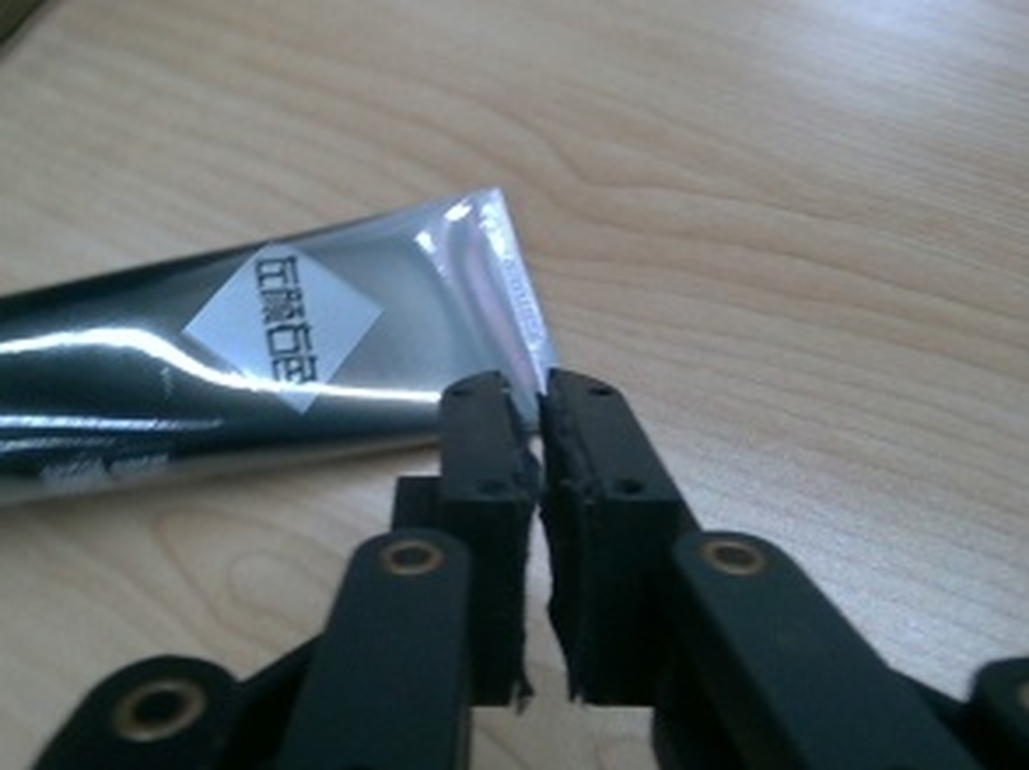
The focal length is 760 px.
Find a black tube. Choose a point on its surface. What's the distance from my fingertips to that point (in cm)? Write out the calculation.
Where the fingertips would meet: pixel (520, 449), depth ~ 11.2 cm
Black tube: pixel (120, 383), depth ~ 14.6 cm
Ahead = object depth - fingertip depth = 14.6 - 11.2 = 3.4 cm
Right of the fingertips ~ -7.4 cm
Down from the fingertips ~ -1.0 cm
Total distance = sqrt(ahead**2 + right**2 + down**2) = sqrt(3.4**2 + (-7.4)**2 + (-1.0)**2) = 8.2 cm
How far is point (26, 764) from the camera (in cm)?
14.3
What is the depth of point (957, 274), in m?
0.176
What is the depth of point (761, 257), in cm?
18.0
